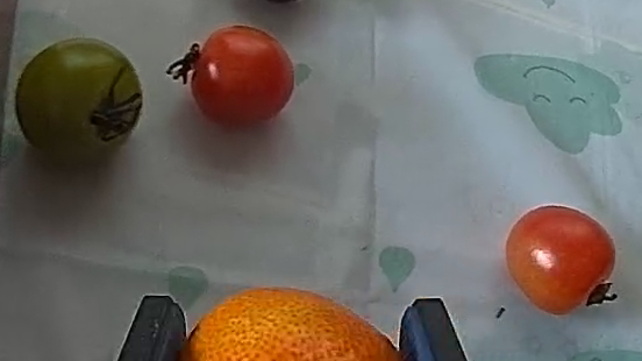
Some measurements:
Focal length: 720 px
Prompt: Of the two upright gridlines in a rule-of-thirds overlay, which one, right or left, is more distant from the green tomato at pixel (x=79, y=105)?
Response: right

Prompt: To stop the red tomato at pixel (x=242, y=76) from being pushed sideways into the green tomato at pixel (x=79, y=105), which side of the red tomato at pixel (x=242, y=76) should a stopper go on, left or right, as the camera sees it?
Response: left

